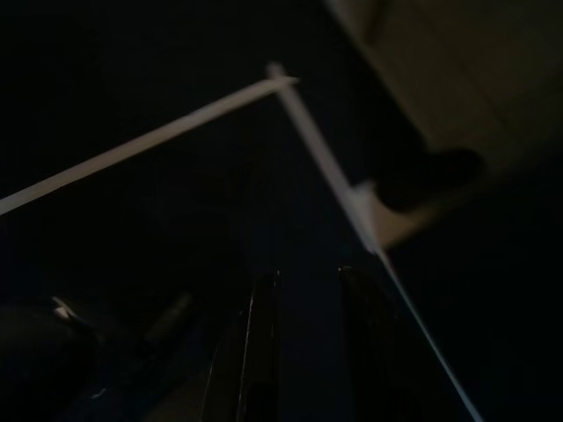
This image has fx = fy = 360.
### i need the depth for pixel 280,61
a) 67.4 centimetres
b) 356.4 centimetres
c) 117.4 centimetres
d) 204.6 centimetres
a)

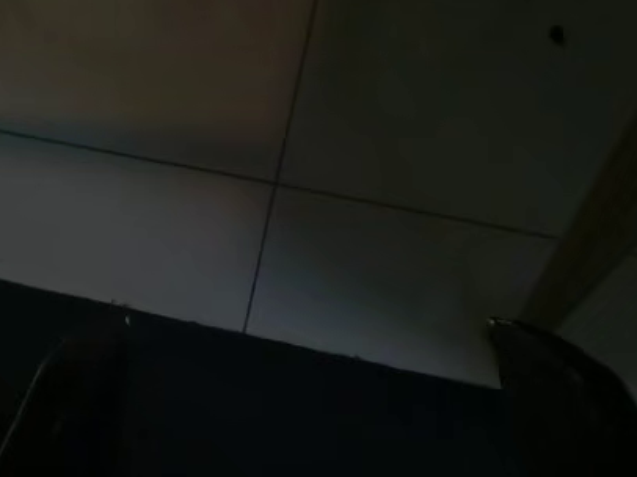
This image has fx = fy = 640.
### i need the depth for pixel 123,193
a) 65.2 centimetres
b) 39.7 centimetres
a)

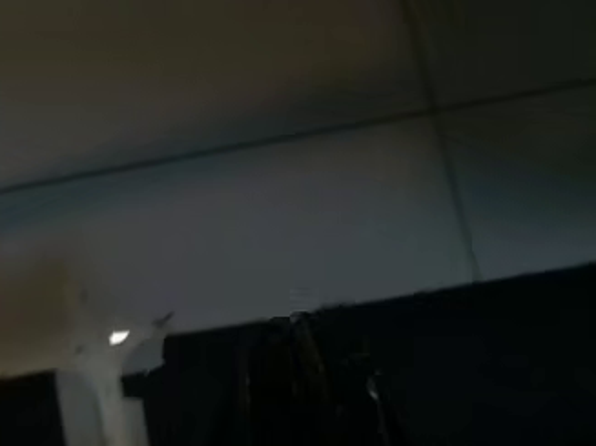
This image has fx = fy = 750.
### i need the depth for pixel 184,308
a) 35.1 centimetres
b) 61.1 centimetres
b)

